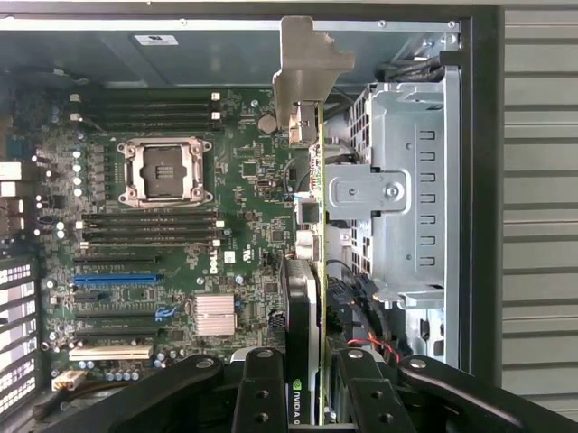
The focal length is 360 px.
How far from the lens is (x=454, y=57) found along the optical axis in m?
0.25

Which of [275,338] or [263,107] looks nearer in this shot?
[275,338]

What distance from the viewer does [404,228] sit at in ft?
1.05

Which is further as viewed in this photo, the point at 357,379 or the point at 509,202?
the point at 509,202

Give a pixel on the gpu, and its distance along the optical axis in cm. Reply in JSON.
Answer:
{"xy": [300, 299], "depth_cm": 13.0}

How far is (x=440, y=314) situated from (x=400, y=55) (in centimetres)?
22.4

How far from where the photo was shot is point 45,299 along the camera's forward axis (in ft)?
1.28

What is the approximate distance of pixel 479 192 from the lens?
0.25 meters

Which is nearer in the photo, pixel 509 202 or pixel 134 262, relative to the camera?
pixel 134 262

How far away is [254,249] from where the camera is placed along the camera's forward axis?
396mm

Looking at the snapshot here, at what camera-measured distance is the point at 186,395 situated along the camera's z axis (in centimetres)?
8.8

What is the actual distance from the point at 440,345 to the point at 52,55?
39.7cm

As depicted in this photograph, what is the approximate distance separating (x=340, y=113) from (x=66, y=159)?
308 millimetres

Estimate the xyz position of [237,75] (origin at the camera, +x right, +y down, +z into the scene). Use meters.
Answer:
(-0.050, -0.146, 0.355)

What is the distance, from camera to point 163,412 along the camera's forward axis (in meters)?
0.08

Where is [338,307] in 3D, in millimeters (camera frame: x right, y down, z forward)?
(46, 80, 327)

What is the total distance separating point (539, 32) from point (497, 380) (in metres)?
0.40

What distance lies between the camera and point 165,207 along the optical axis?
0.39 metres
